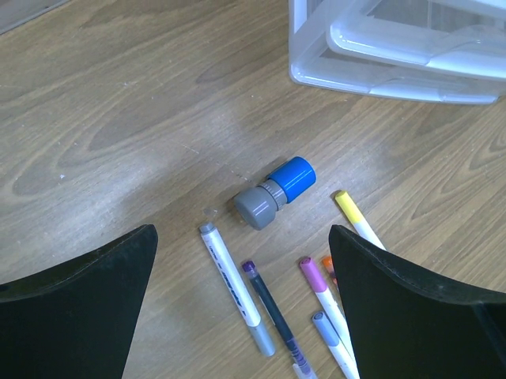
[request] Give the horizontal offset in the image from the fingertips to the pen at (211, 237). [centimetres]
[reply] Left by 3 centimetres.
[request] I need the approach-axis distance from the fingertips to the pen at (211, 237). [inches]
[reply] 2 inches.
